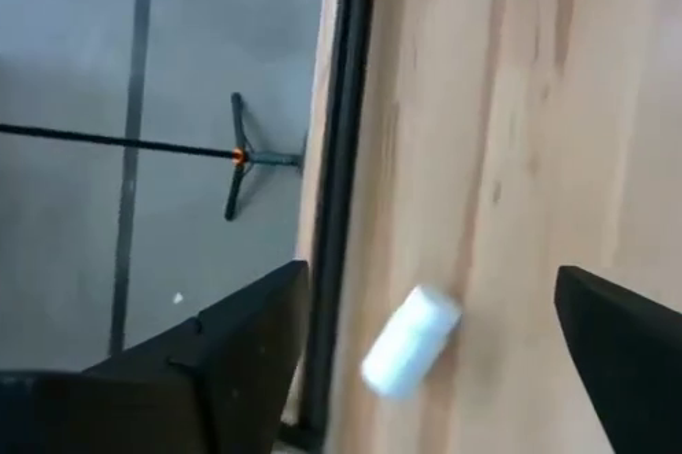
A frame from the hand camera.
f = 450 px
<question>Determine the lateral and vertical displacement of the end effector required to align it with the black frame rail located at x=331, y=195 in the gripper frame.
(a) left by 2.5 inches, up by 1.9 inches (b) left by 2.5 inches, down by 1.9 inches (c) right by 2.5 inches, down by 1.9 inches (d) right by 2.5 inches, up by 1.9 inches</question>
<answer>b</answer>
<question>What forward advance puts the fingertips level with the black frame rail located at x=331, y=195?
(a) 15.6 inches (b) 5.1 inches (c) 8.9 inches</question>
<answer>c</answer>
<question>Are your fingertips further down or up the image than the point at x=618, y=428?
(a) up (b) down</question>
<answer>a</answer>
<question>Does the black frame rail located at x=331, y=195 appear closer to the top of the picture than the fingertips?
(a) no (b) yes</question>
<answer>b</answer>
